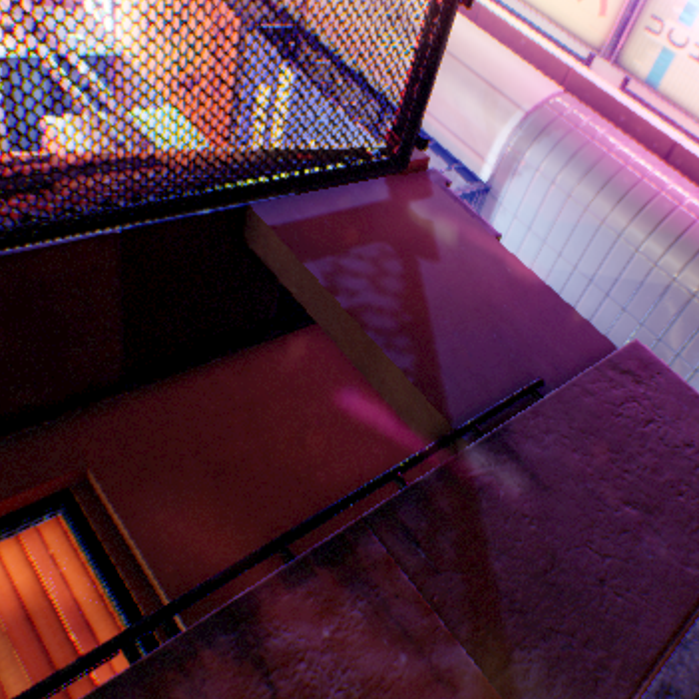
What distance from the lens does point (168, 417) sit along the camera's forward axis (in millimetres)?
4078

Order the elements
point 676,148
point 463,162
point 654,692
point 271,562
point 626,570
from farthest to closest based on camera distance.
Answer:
point 463,162, point 676,148, point 271,562, point 626,570, point 654,692

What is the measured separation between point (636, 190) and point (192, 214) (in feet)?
18.4

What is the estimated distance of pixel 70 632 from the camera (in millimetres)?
3558

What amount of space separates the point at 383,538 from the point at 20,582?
2304 mm

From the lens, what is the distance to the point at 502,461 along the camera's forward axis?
2.64 meters

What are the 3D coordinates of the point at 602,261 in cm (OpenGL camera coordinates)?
(313, 108, -741)

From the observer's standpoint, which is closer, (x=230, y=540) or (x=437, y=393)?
(x=437, y=393)

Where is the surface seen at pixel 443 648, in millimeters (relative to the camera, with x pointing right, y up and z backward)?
(318, -972, -2088)

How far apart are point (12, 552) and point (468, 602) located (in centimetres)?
267

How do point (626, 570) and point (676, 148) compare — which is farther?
point (676, 148)

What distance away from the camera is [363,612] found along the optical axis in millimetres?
2126

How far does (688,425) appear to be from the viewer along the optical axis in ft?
9.87

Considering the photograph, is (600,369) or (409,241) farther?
(409,241)

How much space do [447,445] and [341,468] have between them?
4.72 feet

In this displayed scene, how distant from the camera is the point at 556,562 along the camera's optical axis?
236cm

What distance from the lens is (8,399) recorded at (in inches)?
145

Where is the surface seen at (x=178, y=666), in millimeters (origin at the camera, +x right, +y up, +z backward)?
(-463, -893, -1946)

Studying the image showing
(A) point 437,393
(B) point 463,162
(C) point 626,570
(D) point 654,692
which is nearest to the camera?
(D) point 654,692

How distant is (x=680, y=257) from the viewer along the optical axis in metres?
6.68

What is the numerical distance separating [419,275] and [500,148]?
5314 mm

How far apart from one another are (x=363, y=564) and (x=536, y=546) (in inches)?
27.0

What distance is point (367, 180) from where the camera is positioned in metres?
4.09
